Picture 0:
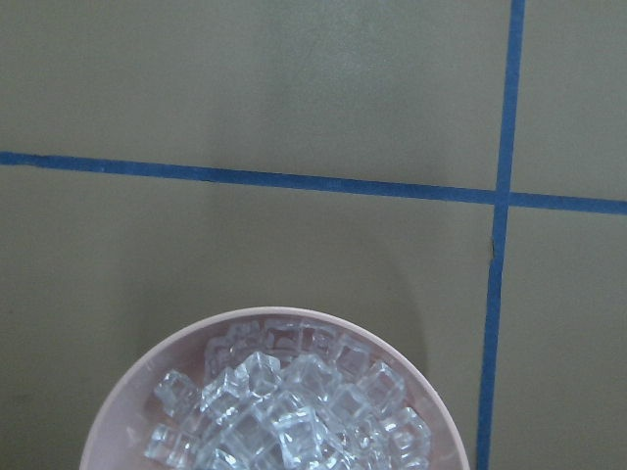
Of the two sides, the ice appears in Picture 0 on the left.
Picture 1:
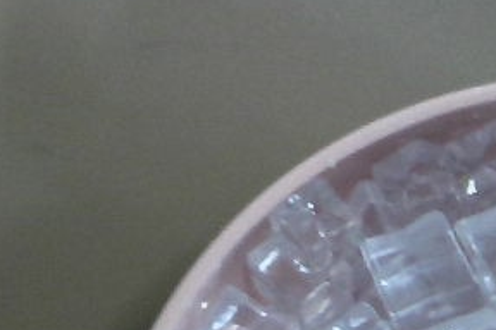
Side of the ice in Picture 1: right.
